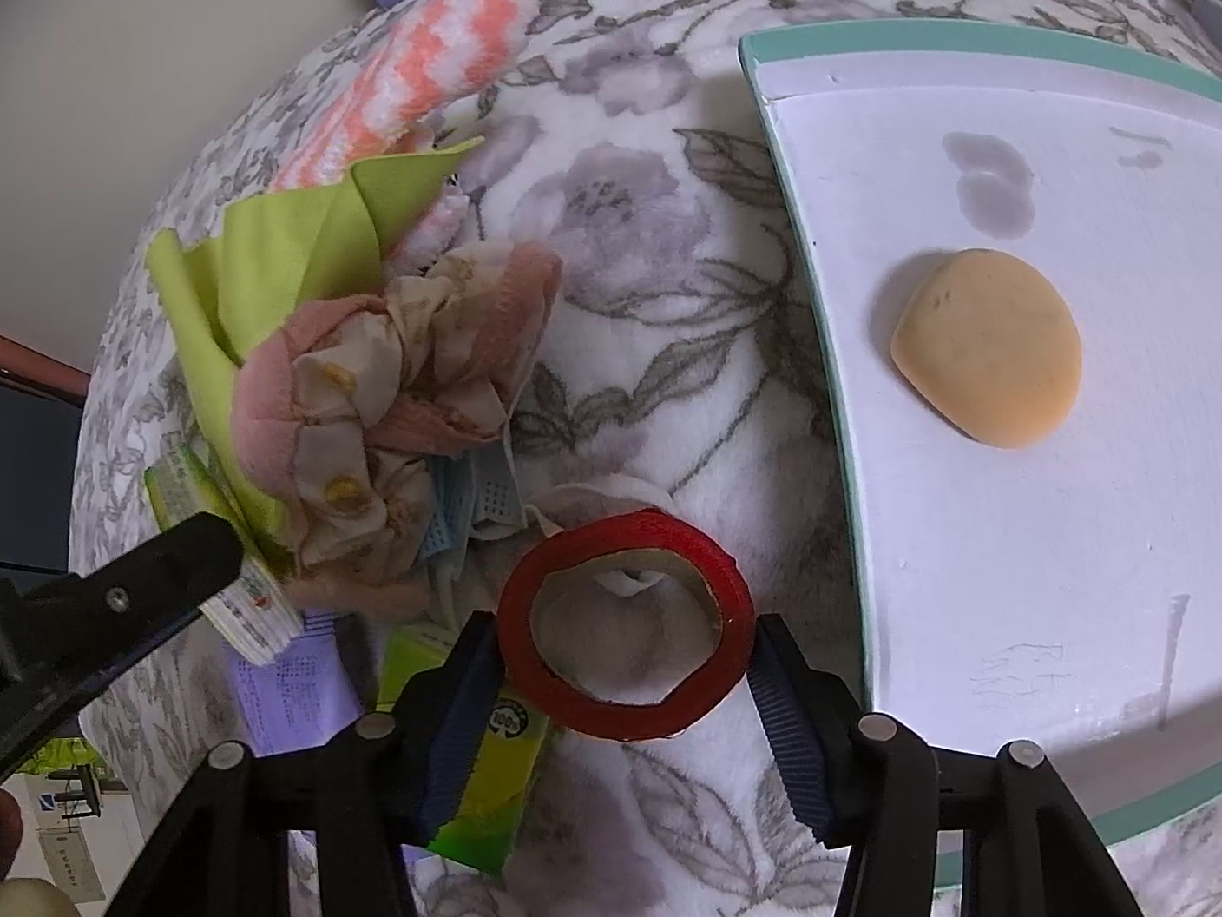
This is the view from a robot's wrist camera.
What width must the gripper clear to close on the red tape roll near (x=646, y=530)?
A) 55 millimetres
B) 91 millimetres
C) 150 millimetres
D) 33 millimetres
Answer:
A
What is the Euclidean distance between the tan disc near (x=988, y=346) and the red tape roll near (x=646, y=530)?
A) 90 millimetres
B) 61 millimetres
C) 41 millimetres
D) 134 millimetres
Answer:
A
